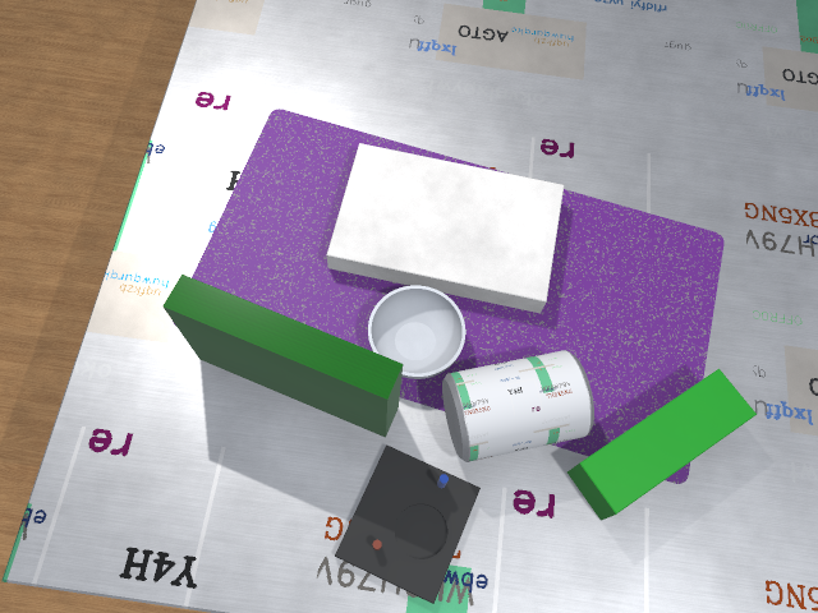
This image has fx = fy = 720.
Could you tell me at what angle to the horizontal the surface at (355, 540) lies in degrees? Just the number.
0
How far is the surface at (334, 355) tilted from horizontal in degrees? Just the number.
0
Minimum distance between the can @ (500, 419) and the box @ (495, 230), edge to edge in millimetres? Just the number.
52
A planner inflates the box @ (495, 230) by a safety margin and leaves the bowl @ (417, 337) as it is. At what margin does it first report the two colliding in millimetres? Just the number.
11
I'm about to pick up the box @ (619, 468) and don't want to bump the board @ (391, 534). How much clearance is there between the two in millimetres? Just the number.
77
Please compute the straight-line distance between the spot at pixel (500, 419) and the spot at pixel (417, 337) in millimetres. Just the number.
130
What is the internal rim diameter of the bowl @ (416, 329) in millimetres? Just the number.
80
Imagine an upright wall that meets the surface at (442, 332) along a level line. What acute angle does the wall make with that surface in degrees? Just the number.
58
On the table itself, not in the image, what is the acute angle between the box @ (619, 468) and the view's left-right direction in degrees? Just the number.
32
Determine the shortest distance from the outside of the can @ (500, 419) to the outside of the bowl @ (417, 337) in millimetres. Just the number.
7
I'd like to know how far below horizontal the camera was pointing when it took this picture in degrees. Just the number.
67
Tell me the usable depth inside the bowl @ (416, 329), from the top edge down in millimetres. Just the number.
28
